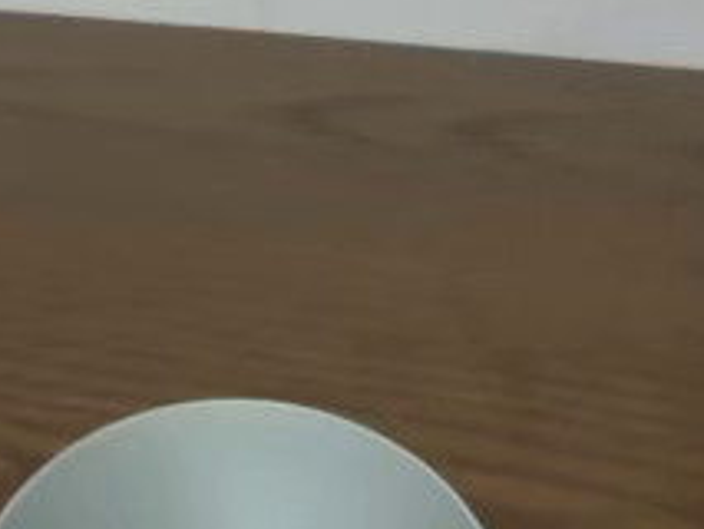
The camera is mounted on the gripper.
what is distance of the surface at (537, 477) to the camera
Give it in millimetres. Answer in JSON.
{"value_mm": 345}
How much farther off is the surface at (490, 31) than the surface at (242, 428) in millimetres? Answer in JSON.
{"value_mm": 308}
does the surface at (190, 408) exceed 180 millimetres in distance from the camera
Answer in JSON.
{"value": true}
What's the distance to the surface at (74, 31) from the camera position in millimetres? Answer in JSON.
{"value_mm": 594}
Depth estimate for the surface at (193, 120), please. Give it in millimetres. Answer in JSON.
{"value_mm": 516}
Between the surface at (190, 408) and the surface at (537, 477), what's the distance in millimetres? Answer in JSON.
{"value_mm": 120}
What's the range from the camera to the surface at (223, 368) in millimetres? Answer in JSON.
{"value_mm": 372}
